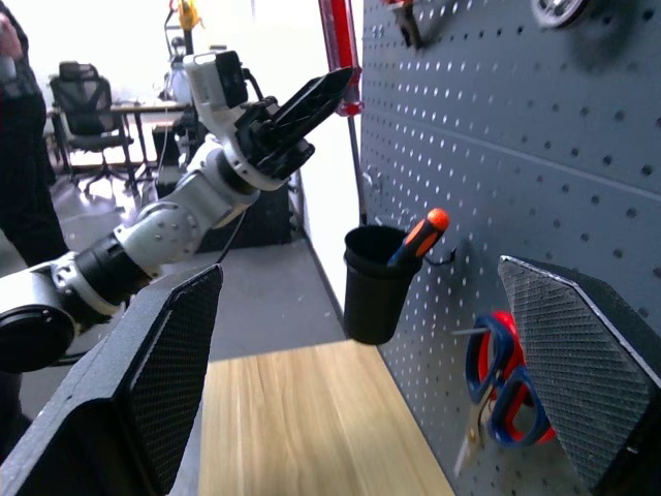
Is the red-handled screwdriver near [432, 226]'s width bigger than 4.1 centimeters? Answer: no
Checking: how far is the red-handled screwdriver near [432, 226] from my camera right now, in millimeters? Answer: 370 millimeters
